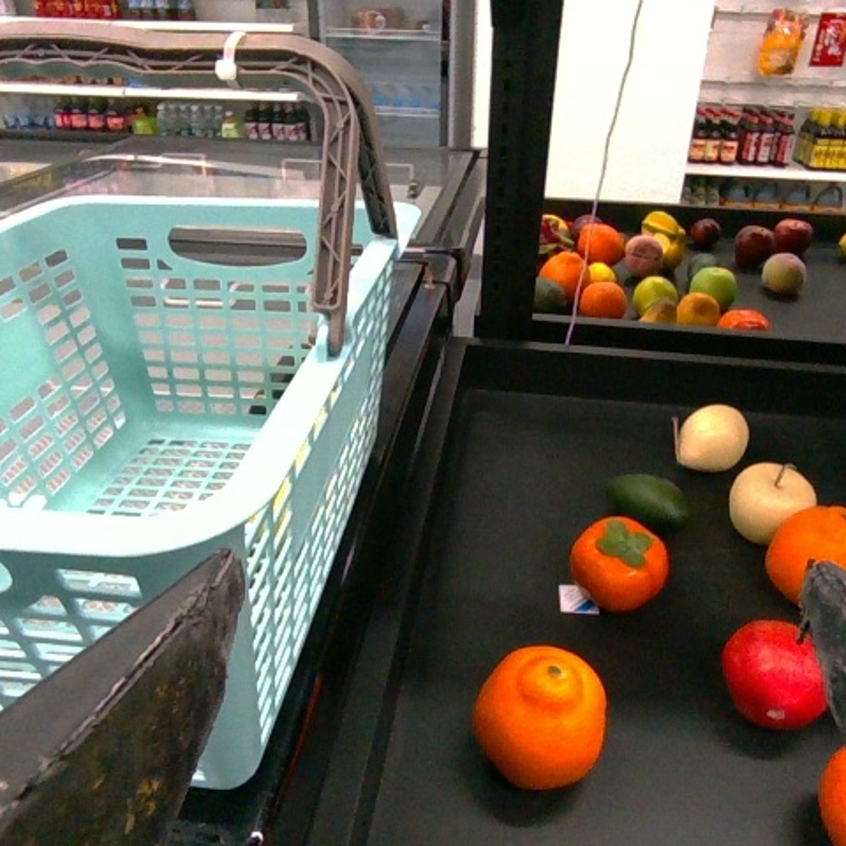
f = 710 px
> To drop the lemon out of the shot soonest, which way should the camera pan, right or left?
left
> Would the knobbed orange at [538, 712] need a longer hook than the lemon to pull it in to the camera?
no
> Pushing the lemon from its right side in the image, would it travel toward the edge or the middle of the photo?
the middle
